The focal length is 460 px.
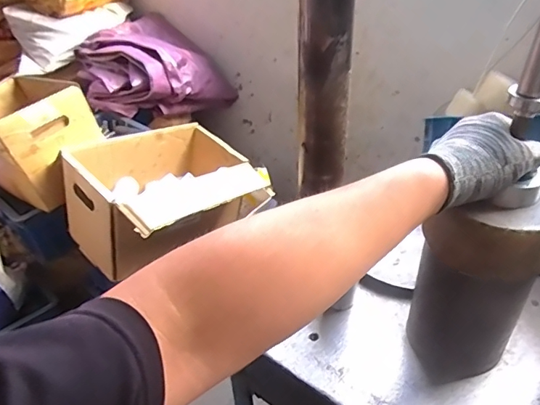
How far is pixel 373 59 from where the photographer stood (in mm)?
1143

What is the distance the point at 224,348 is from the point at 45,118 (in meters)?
0.82

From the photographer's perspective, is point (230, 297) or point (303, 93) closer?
point (230, 297)

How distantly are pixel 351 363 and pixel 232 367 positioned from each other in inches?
11.92

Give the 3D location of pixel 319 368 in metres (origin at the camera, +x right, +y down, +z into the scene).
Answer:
(0.066, 0.217, 0.588)

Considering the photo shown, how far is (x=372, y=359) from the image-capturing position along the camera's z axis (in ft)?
1.96

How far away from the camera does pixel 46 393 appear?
0.24 meters

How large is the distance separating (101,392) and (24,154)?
2.705 ft

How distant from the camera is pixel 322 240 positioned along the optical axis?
34.4cm

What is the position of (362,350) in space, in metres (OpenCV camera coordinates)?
(0.127, 0.202, 0.608)

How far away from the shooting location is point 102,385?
0.829ft

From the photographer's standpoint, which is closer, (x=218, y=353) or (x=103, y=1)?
(x=218, y=353)

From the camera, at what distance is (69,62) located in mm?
1470

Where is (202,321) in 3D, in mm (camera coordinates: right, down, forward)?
(-44, 79, 307)

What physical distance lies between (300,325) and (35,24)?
4.896 ft

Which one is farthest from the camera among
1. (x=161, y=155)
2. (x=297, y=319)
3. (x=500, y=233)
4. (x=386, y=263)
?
(x=161, y=155)

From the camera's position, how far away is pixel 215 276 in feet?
1.02

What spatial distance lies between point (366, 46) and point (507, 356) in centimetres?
80.8

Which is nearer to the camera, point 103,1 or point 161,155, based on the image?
point 161,155

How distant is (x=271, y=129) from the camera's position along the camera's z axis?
60.07 inches

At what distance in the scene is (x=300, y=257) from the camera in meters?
0.33

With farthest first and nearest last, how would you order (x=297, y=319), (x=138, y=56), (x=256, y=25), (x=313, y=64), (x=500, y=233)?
(x=256, y=25) → (x=138, y=56) → (x=313, y=64) → (x=500, y=233) → (x=297, y=319)

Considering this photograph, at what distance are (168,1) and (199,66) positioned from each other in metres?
0.35
